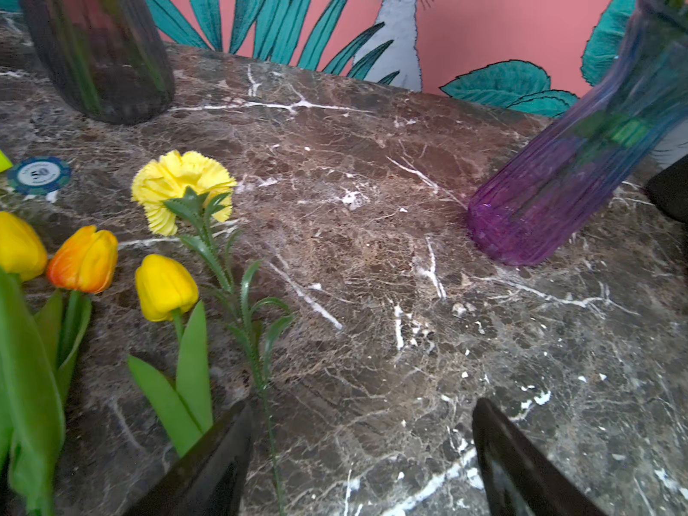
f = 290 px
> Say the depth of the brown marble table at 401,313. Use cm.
27.1 centimetres
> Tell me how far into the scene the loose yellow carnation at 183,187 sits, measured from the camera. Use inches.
9.3 inches
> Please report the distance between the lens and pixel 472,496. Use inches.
8.3 inches
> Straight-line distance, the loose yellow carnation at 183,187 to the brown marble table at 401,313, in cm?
21.0 centimetres
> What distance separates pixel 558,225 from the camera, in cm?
27.0 centimetres
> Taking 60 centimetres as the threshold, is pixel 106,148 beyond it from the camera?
No
